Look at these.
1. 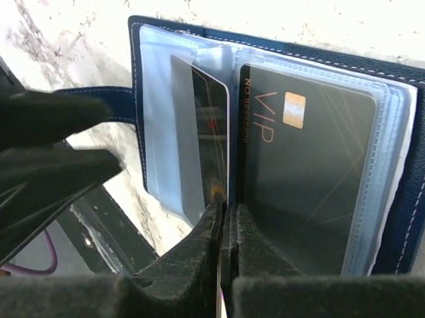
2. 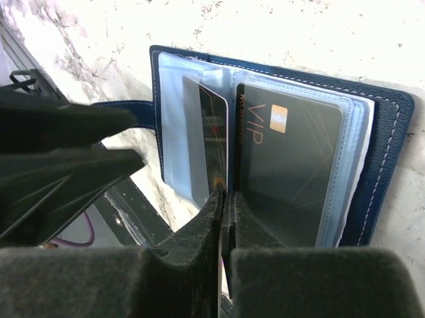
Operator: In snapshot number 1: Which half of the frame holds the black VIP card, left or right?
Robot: right
